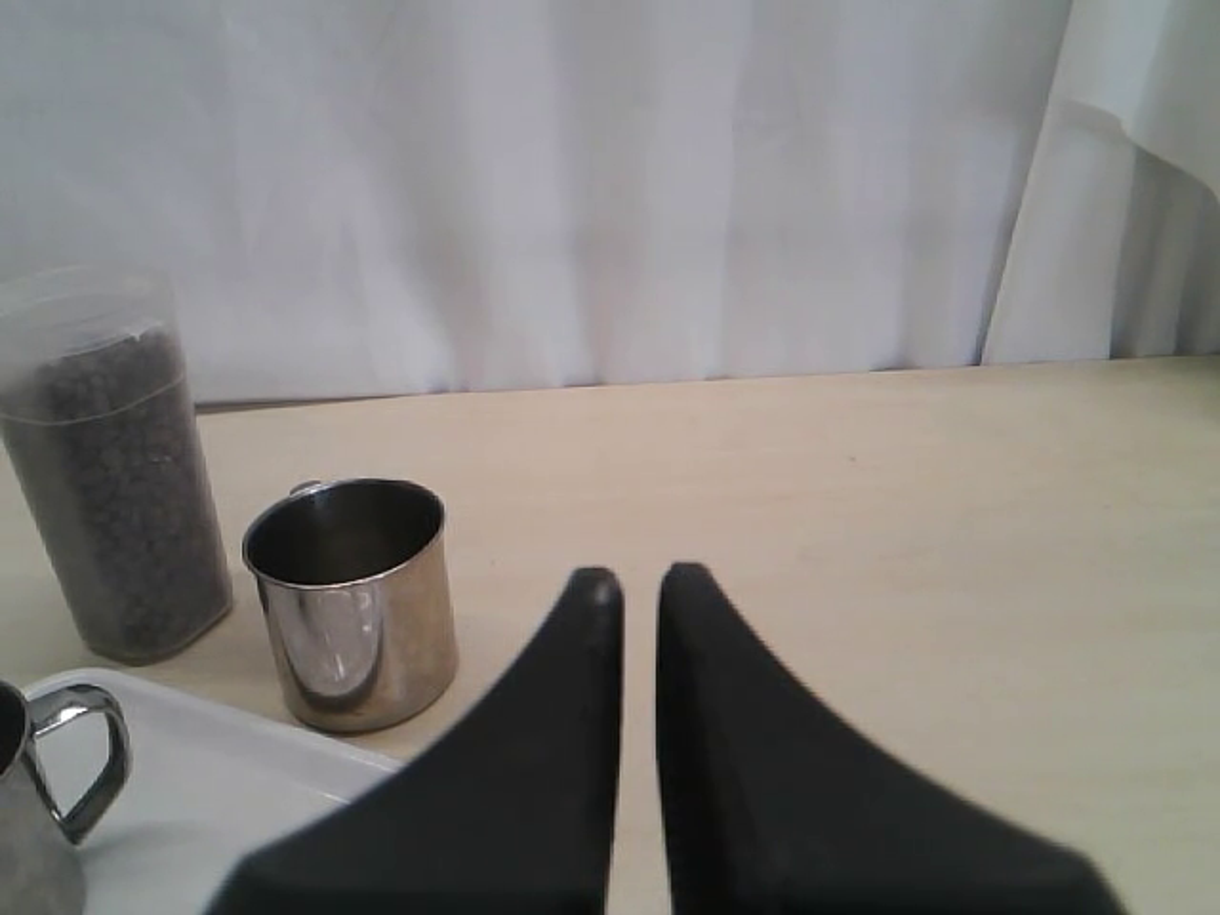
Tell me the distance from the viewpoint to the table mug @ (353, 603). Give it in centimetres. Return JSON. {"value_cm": 37.1}
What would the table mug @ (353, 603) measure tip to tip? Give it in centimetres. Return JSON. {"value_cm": 11.1}
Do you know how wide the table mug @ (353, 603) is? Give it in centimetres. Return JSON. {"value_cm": 7.6}
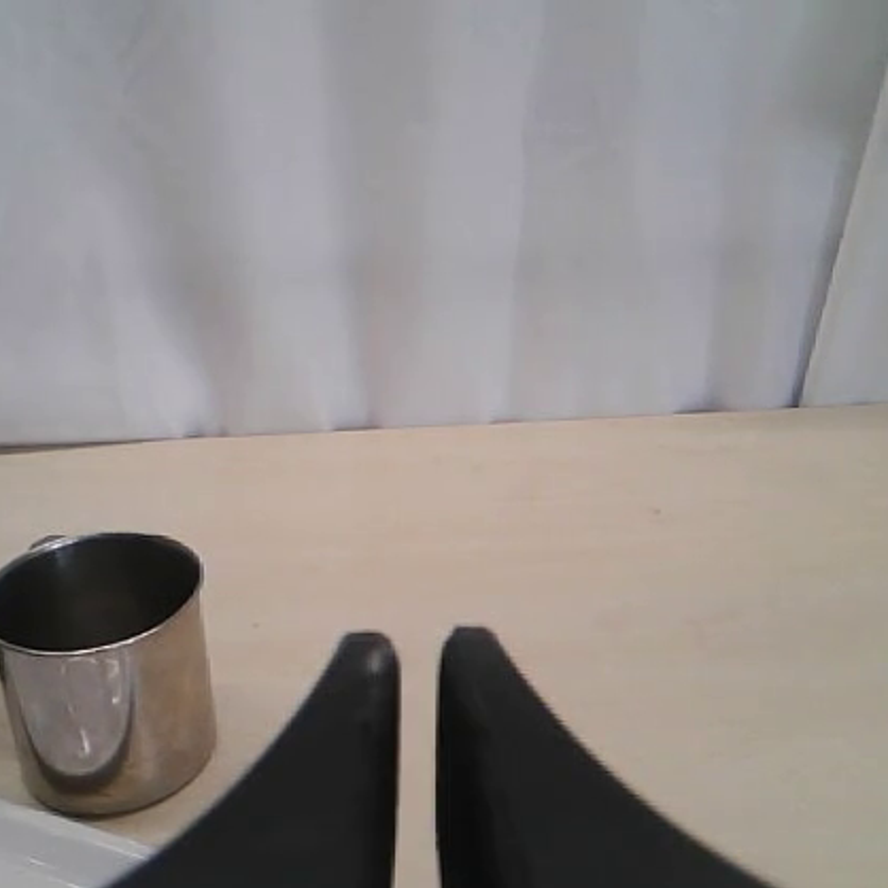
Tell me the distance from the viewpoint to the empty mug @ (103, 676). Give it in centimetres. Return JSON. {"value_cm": 37.2}
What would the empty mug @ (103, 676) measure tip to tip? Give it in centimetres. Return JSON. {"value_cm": 11.0}
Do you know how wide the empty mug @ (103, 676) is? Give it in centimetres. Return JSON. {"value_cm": 7.7}
